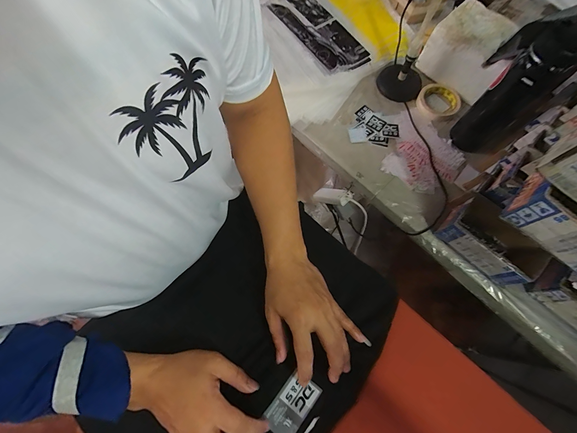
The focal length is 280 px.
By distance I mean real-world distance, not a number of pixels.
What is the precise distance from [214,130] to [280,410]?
0.336m

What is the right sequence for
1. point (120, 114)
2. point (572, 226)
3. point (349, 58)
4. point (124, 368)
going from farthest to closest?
1. point (349, 58)
2. point (572, 226)
3. point (124, 368)
4. point (120, 114)

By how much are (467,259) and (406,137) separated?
30.1 centimetres

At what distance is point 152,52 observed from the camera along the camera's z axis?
163 millimetres

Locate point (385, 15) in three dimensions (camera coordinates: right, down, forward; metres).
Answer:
(0.274, -0.567, 0.782)

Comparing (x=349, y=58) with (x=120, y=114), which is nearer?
(x=120, y=114)

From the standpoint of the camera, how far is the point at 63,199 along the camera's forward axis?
6.90 inches

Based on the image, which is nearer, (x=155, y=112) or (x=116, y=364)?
(x=155, y=112)

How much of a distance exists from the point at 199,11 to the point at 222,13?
3.4 cm

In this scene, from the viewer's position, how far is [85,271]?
0.226m

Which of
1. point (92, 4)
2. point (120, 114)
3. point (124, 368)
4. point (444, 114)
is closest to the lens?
point (92, 4)

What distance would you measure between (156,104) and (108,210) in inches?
3.42

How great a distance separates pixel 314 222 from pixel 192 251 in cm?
19.2

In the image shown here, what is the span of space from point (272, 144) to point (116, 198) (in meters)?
0.192

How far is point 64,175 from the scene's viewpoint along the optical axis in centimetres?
16.6

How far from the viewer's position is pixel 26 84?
0.130m

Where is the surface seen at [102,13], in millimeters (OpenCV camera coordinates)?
(-93, -101, 138)

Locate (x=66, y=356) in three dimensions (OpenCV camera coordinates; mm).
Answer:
(-229, 144, 286)

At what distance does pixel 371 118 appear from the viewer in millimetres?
674

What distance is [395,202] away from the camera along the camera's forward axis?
1.941 ft

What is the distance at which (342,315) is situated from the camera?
0.372 metres

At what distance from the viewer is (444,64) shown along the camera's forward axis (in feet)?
2.221

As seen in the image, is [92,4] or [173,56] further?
[173,56]
